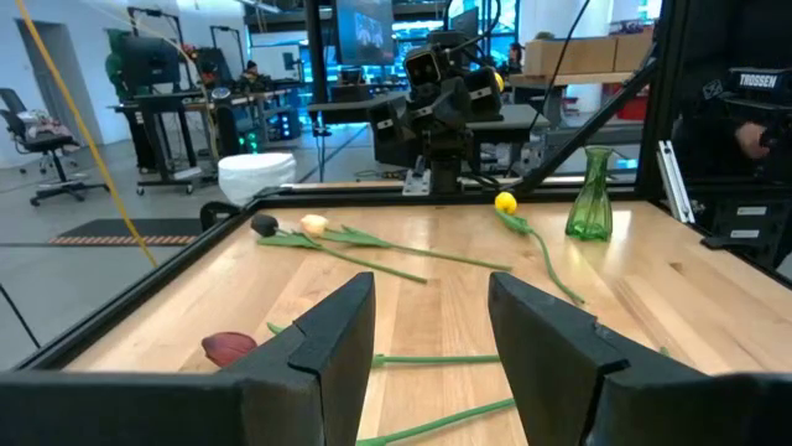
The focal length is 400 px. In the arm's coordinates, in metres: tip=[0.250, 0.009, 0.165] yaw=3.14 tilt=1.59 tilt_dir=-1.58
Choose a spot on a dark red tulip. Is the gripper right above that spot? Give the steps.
Dark red tulip: pixel (227, 346)
Going straight down, the gripper lands: below the image
Offset right in the image ~ -0.168 m
Offset up in the image ~ 0.195 m
Image right, in the arm's axes = (cos(yaw), sin(yaw)) = (cos(3.14), sin(3.14)) = (-1.000, 0.002)
Image up, in the arm's axes = (-sin(yaw), cos(yaw)) = (-0.002, -1.000)
Move = offset right * image right + offset up * image up = -0.168 * (-1.000, 0.002) + 0.195 * (-0.002, -1.000) = (0.168, -0.195) m
Target = tip + move = (0.250, 0.009) + (0.168, -0.195) = (0.418, -0.186) m
Distance to move = sqrt(0.168**2 + (-0.195)**2) = 0.257 m
Lined up (within 0.02 m)? 0.257 >= 0.02, so no
